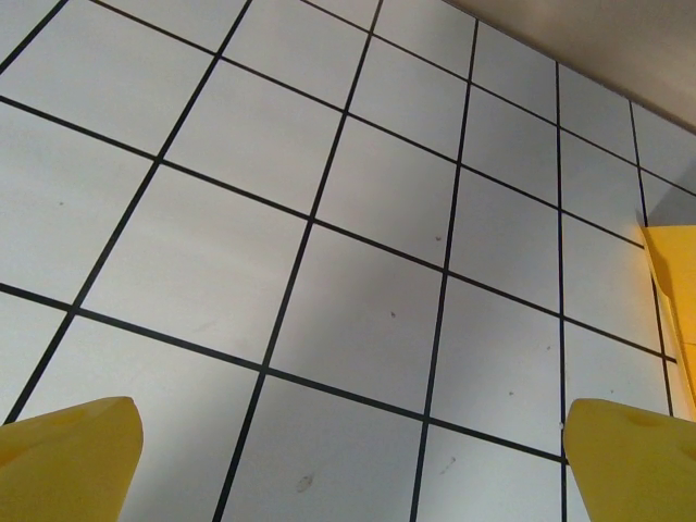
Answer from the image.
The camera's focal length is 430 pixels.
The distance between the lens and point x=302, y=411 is 9 in.
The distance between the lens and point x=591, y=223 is 15 in.
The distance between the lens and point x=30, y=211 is 9 in.
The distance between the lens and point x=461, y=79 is 15 in.
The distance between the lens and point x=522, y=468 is 10 in.
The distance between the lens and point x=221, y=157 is 11 in.
